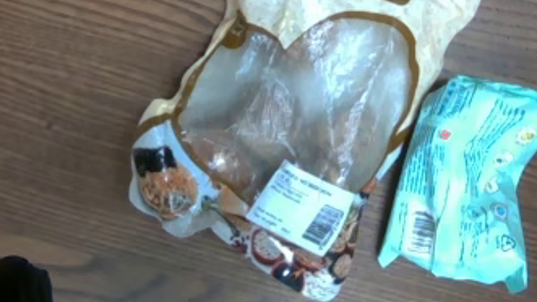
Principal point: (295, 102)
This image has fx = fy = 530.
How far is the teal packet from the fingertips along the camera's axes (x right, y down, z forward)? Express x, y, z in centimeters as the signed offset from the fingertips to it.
(10.7, -2.3, 19.0)
